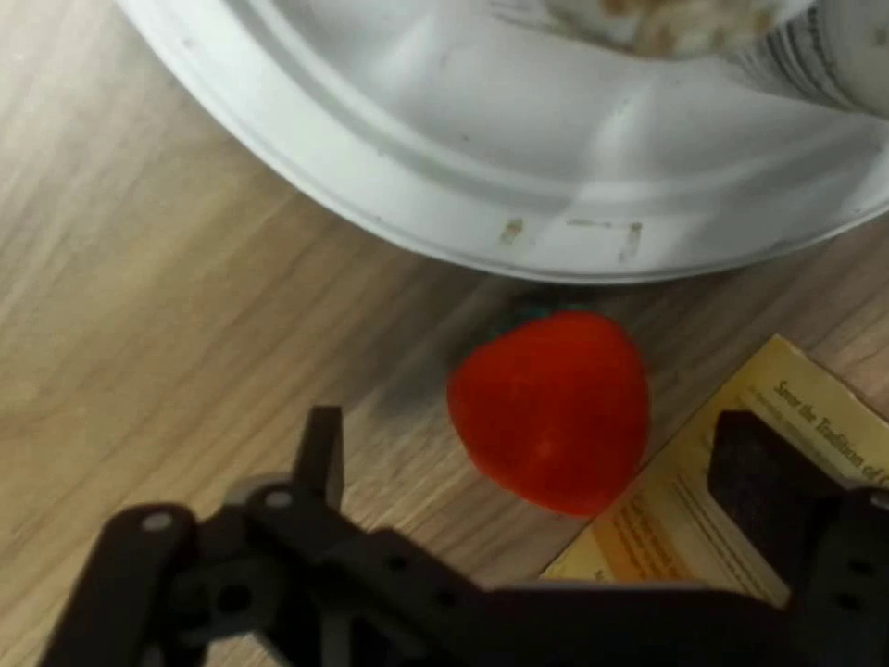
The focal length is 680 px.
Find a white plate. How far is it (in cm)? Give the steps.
Position in the image: (396, 176)
Opposite edges: (156, 54), (852, 227)
Size in pixels = √((852 - 156)² + (227 - 54)²) = 717 px
Actual size ≈ 14.6 cm
Depth = focal length · actual size / size in pixels = 680 · 14.6 / 717 = 13.8 cm
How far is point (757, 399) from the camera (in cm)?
16.3
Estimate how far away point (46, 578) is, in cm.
20.8
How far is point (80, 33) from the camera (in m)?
0.140
